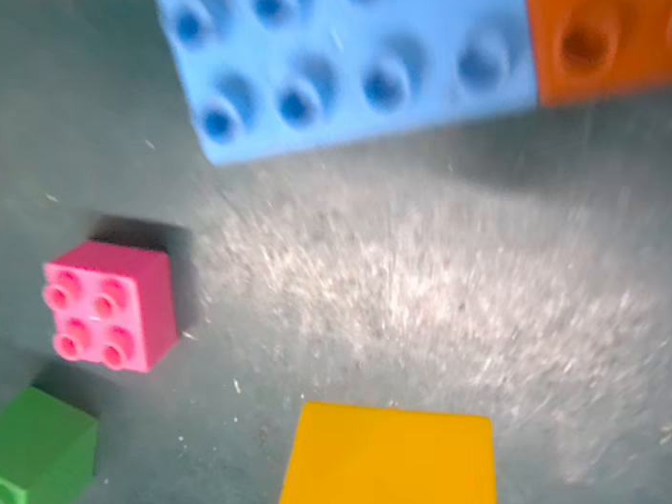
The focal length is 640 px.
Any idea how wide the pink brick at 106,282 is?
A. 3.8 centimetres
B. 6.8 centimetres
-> A
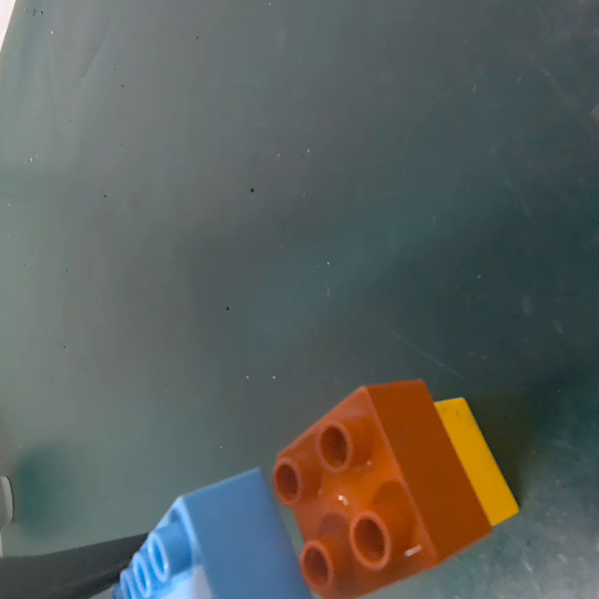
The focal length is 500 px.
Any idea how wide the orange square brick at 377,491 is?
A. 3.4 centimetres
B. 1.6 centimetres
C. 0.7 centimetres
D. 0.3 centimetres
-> A
